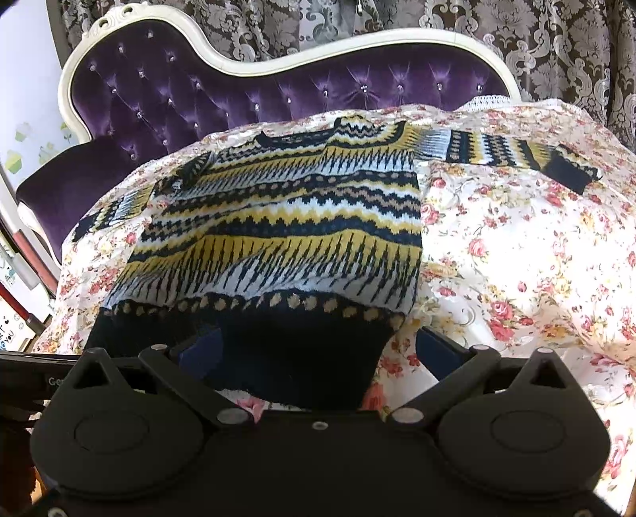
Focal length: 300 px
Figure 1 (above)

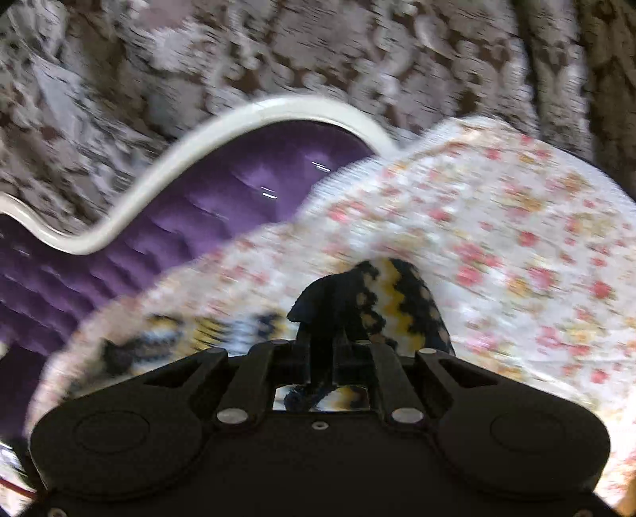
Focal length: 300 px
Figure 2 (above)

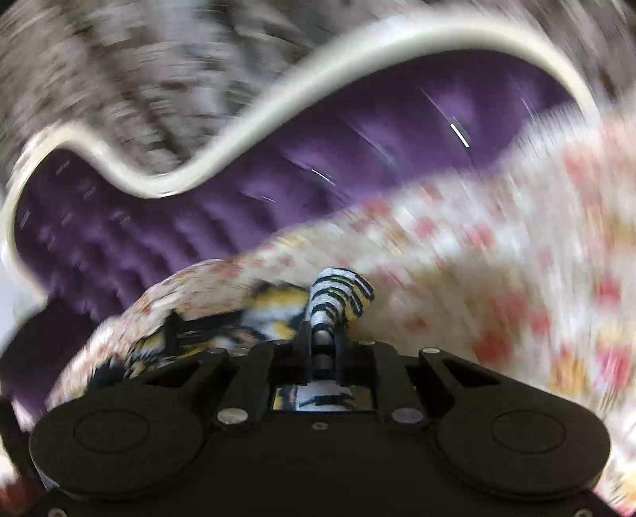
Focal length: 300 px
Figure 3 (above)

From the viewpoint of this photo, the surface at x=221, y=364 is 8.1 centimetres away.
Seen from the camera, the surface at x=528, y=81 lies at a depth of 24.2 centimetres.
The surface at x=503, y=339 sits 14.7 centimetres from the camera.
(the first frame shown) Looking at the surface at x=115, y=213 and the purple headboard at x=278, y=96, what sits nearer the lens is the surface at x=115, y=213.
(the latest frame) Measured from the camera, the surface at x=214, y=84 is 36.1 centimetres away.
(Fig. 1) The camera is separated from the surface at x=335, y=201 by 31.8 centimetres.
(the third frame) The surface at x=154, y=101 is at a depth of 47.0 centimetres.
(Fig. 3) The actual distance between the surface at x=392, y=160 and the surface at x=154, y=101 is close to 49.0 centimetres.
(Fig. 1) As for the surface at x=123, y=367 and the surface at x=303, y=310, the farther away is the surface at x=303, y=310.
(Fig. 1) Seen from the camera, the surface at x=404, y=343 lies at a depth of 21.4 centimetres.
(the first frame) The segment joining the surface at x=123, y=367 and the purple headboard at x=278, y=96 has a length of 77.8 centimetres.
